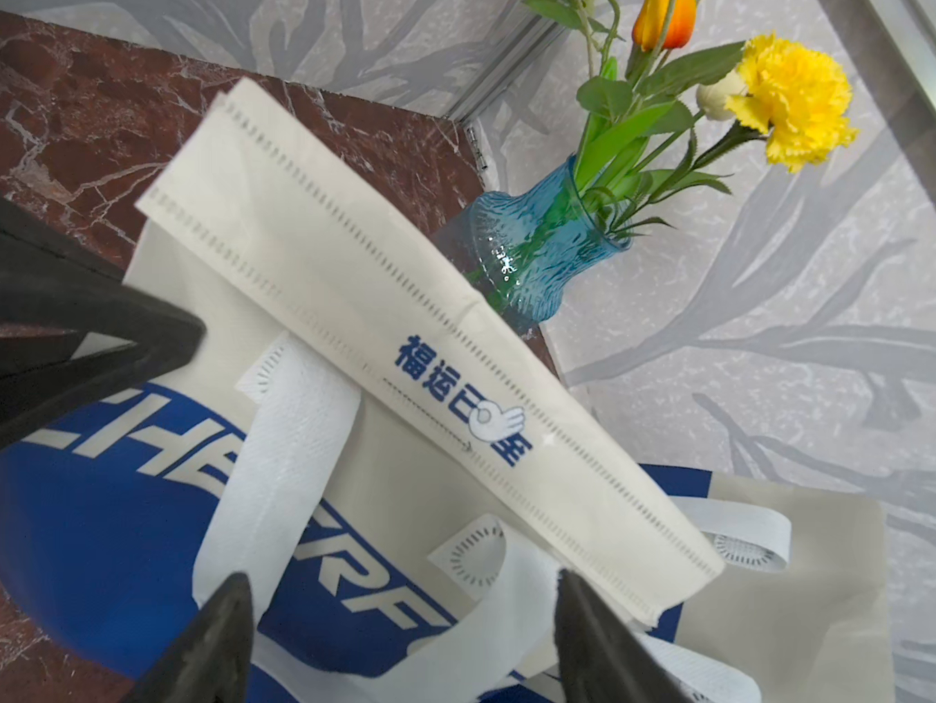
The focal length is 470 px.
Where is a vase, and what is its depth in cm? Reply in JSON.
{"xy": [520, 243], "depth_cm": 38.4}
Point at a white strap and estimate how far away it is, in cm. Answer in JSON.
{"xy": [465, 661], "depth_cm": 16.8}
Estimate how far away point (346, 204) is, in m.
0.105
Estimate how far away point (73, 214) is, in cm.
31.6
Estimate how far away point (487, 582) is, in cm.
15.7
